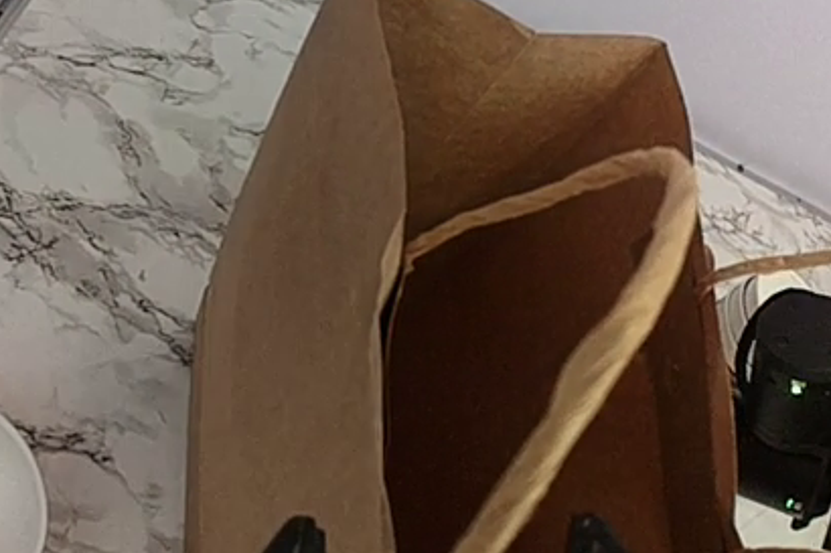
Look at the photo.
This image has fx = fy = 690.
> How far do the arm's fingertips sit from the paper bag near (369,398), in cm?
4.4 centimeters, roughly.
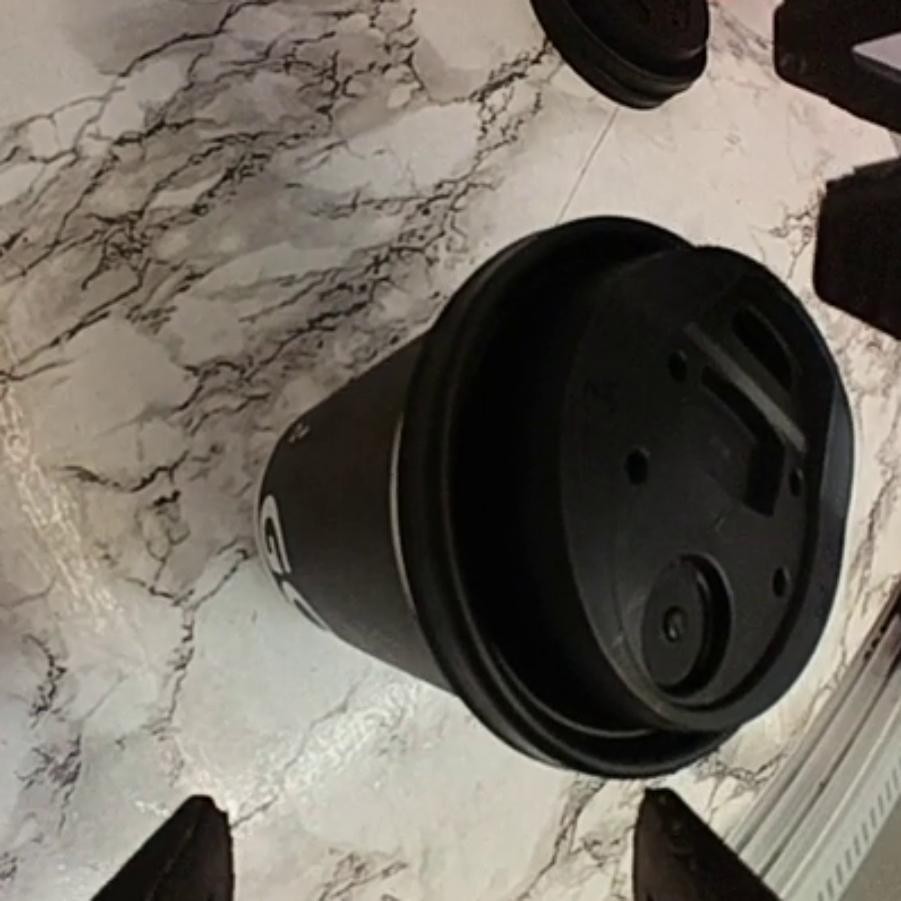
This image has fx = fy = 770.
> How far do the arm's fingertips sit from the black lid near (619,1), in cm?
29.5 centimeters, roughly.
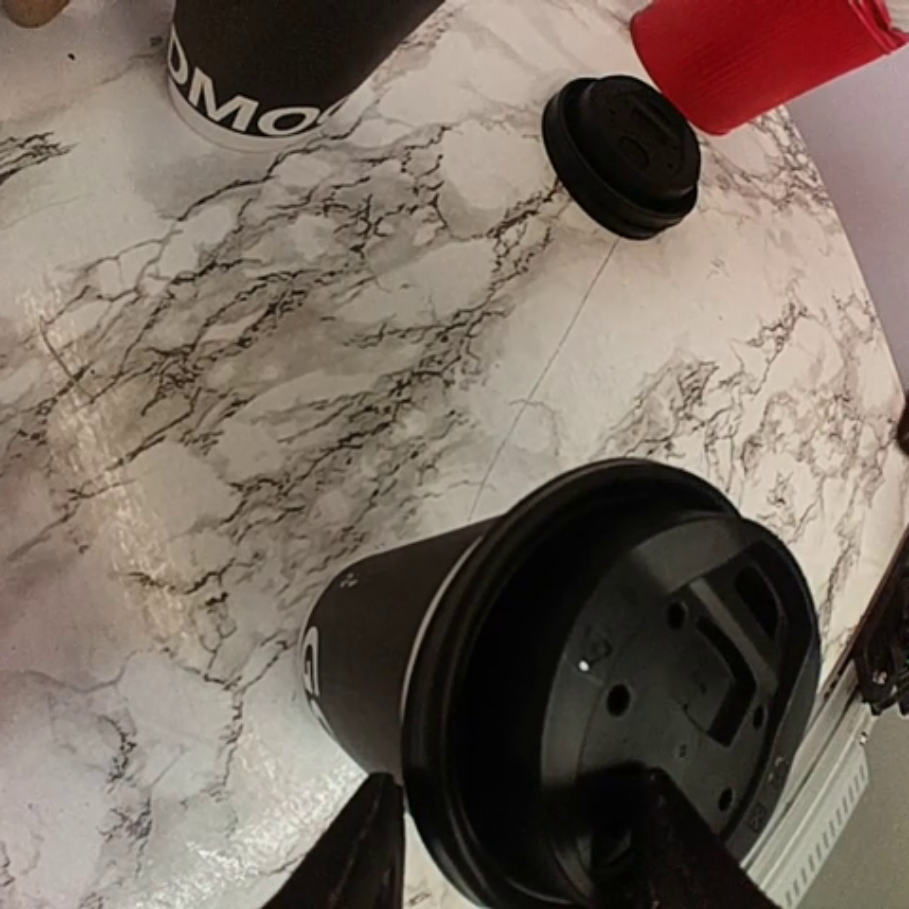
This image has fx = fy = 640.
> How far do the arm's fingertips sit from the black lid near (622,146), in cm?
27.0 centimeters, roughly.
